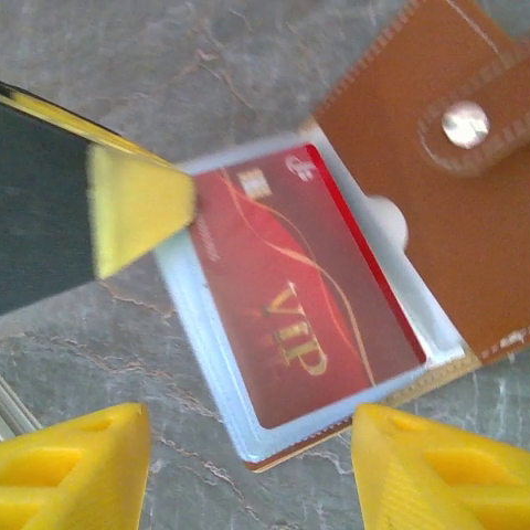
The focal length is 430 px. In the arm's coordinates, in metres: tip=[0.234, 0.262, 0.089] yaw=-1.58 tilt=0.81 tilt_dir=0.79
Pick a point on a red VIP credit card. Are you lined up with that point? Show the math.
Red VIP credit card: pixel (317, 328)
Going straight down, the gripper lands at: (330, 392)
Gap right in the picture ≈ -0.006 m
Gap up in the picture ≈ 0.018 m
Picture right, in the arm's axes = (cos(yaw), sin(yaw)) = (cos(-1.58), sin(-1.58)) = (-0.009, -1.000)
Picture up, in the arm's axes = (-sin(yaw), cos(yaw)) = (1.000, -0.009)
Move = gap right × picture right + gap up × picture up = -0.006 × (-0.009, -1.000) + 0.018 × (1.000, -0.009) = (0.018, 0.006) m
New position = tip + move = (0.234, 0.262) + (0.018, 0.006) = (0.252, 0.268) m
Length of the move = √(0.018² + 0.006²) = 0.019 m
Lined up (within 0.02 m)? 0.019 < 0.02, so yes
